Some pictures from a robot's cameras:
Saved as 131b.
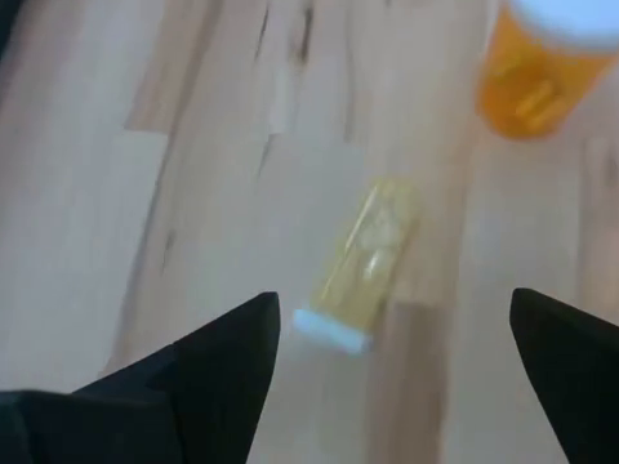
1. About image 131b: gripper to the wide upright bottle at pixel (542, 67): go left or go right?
Right.
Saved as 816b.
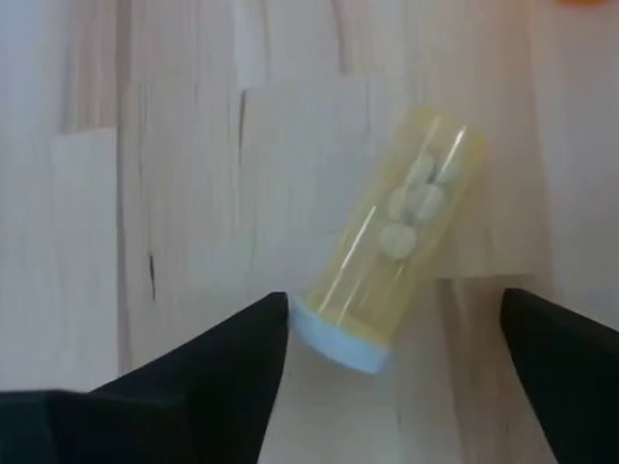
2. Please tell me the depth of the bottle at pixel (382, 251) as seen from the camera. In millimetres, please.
About 110 millimetres.
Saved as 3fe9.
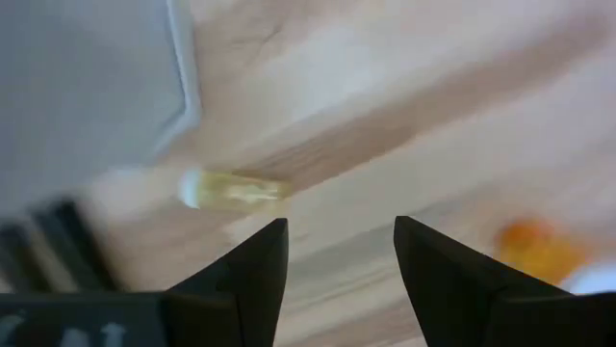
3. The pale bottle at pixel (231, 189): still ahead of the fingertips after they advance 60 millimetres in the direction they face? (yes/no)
Yes.
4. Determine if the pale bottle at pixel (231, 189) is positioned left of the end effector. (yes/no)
Yes.
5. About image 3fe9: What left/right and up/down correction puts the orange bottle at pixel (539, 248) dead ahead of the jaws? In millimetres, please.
Right by 144 millimetres / down by 61 millimetres.
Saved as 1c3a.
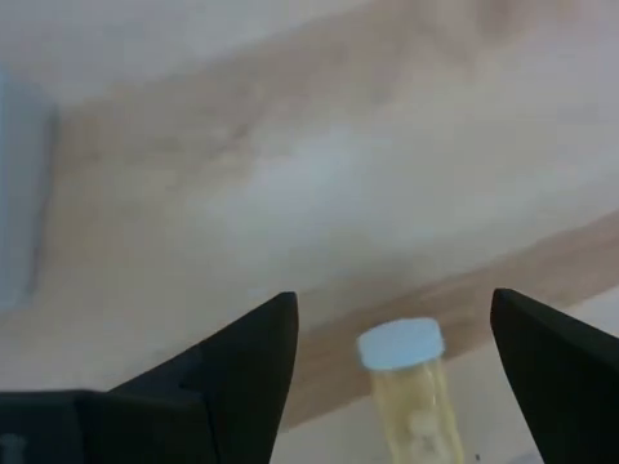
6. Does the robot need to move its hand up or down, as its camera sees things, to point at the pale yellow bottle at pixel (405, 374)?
Down.
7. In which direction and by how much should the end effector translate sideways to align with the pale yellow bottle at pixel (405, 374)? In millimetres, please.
Right by 6 millimetres.
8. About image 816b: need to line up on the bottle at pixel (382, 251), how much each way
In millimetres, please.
Left by 3 millimetres / up by 14 millimetres.
